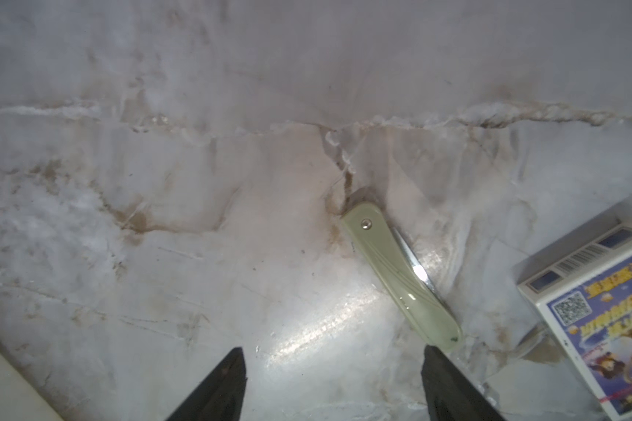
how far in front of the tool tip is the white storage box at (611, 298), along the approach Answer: 3.1cm.
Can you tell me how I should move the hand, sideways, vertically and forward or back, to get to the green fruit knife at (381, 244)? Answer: 2.4cm to the right / 1.6cm up / 5.4cm forward.
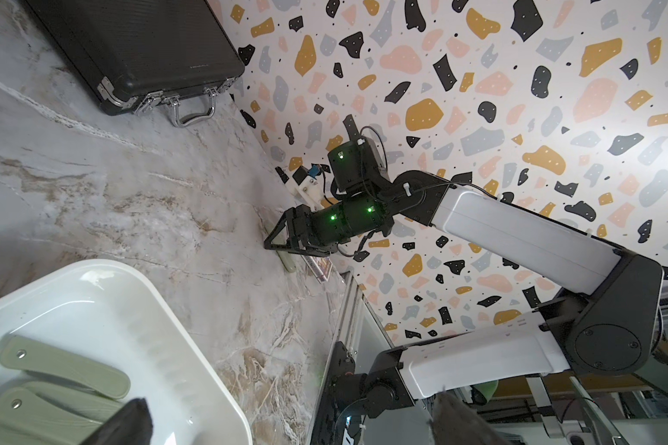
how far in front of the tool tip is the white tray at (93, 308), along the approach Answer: 15.9cm.
